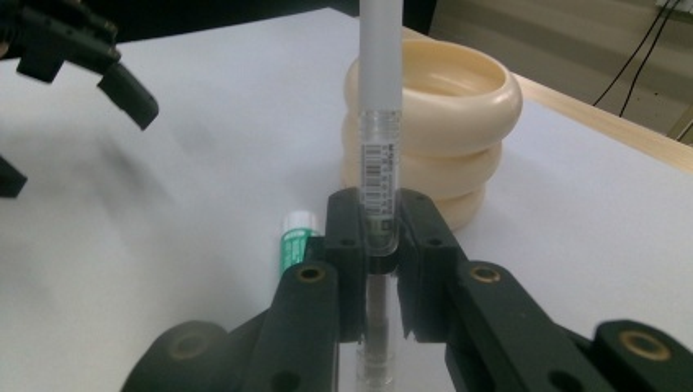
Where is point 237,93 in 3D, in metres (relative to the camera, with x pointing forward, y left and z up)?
(0.368, 0.112, 0.105)

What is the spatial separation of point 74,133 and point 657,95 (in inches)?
59.94

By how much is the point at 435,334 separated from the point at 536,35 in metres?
1.56

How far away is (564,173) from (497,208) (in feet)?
0.27

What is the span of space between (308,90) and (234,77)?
8.8 centimetres

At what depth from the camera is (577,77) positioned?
4.178 feet

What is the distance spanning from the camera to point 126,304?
192mm

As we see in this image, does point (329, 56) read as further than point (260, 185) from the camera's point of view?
Yes

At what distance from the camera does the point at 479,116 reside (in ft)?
0.58

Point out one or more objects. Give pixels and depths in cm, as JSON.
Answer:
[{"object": "cream ribbed cup", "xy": [456, 105], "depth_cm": 17.5}, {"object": "slim grey pen", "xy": [380, 123], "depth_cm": 8.6}]

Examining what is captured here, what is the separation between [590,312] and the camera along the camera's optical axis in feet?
0.66

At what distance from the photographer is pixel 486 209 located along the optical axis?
259mm

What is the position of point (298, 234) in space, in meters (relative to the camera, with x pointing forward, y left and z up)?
(0.202, 0.027, -0.022)

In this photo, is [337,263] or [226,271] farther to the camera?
[226,271]

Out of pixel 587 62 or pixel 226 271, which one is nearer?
pixel 226 271

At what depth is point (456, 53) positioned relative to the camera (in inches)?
9.00

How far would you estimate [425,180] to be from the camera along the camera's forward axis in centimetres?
19.9

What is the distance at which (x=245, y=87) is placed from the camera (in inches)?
14.99
